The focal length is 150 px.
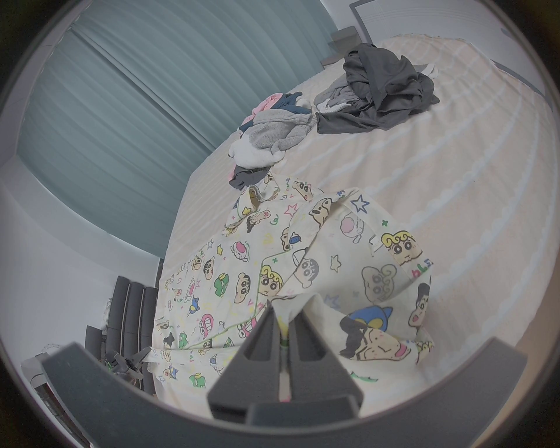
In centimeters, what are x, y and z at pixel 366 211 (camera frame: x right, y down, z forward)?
(11.3, -1.7, 18.1)

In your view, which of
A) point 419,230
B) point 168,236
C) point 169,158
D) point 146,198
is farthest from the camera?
point 168,236

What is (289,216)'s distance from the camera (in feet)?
0.87

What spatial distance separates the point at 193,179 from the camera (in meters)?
1.01

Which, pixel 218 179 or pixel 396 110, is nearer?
pixel 396 110

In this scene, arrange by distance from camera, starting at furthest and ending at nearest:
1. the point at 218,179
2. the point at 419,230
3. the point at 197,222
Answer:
the point at 218,179 → the point at 197,222 → the point at 419,230

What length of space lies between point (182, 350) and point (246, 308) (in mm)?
213

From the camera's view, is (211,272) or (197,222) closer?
(211,272)

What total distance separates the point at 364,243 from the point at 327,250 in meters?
0.05

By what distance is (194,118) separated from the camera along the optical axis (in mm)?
999

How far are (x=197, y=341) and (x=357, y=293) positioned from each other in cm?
30.3

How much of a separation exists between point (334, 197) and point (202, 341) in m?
0.34

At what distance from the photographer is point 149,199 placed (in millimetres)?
1300

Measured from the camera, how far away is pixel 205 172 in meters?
0.85

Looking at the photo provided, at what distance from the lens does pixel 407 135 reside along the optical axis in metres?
0.20

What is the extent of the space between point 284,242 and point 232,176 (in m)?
0.36

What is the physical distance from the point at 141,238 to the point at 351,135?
2.30 meters

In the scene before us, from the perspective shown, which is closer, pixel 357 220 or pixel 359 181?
pixel 357 220

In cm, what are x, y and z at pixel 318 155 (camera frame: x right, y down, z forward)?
(8.7, -15.6, 31.7)

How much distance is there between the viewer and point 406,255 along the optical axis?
135mm

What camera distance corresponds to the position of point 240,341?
179mm

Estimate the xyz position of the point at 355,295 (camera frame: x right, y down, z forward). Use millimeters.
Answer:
(84, 78, 149)

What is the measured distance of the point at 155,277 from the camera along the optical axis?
1585mm
